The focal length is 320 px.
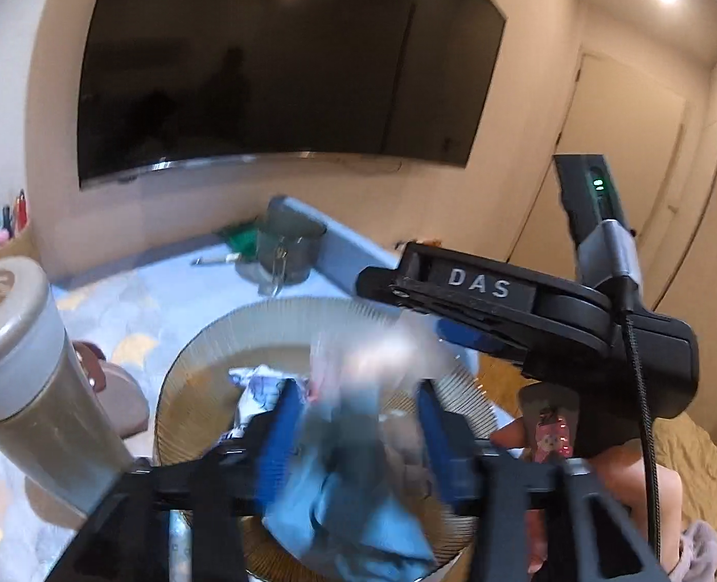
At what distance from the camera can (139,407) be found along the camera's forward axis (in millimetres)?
206

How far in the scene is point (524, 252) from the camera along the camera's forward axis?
2061mm

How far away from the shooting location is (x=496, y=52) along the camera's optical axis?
66.9 centimetres

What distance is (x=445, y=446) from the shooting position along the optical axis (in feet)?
0.263

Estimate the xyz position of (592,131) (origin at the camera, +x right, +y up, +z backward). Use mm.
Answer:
(1559, 1094, -1474)

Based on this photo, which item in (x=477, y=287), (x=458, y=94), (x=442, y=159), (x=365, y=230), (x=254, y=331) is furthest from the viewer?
(x=365, y=230)

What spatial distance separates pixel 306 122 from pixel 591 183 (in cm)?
42.6

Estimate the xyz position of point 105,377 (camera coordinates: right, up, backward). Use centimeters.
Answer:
(-19.2, -6.3, -17.5)

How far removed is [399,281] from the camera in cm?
12.2

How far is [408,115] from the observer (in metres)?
0.585

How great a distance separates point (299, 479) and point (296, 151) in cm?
44.2

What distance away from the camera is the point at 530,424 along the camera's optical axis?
116mm

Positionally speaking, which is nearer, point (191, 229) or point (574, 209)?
point (574, 209)

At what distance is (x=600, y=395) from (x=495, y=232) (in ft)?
5.830

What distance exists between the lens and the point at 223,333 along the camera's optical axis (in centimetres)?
27.0

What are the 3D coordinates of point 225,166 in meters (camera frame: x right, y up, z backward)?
(-0.225, 0.213, -0.473)

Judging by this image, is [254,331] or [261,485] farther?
[254,331]

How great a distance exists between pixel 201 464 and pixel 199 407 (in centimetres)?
18.6

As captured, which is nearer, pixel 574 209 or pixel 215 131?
pixel 574 209

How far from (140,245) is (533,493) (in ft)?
1.834

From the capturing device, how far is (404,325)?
13.02 inches

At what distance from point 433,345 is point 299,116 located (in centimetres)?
37.4

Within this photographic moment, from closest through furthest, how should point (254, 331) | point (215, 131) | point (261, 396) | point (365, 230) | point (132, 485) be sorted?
point (132, 485), point (261, 396), point (254, 331), point (215, 131), point (365, 230)
